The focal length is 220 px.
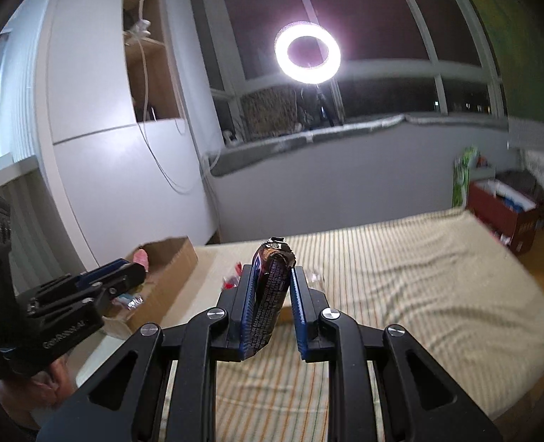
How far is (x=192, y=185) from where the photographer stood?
803 mm

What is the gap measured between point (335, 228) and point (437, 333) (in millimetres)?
721

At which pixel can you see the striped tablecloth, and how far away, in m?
[410, 276], 0.269 m

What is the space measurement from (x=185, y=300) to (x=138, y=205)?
1.119 ft

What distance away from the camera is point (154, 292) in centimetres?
29.4

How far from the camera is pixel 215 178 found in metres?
0.877

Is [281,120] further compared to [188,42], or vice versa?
[281,120]

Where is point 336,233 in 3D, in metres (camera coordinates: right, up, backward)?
(0.133, -0.026, -0.434)

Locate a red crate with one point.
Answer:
(502,216)

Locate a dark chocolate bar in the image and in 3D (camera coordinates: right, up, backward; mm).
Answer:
(269,300), at (-1, -43, -113)

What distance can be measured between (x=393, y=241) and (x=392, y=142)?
1.711ft

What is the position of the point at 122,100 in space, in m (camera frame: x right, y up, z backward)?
(-0.435, 0.351, -0.454)

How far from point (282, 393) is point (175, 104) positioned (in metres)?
0.956

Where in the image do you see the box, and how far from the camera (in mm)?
[170,265], 348 mm

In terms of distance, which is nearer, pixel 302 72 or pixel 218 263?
pixel 218 263

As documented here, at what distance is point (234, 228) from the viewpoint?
96.8 cm

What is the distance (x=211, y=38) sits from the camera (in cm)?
114.5

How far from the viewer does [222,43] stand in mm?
1171

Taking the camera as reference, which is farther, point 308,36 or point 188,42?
point 188,42

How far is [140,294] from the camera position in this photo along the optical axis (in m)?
0.378

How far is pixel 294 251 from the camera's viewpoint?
41.8 cm
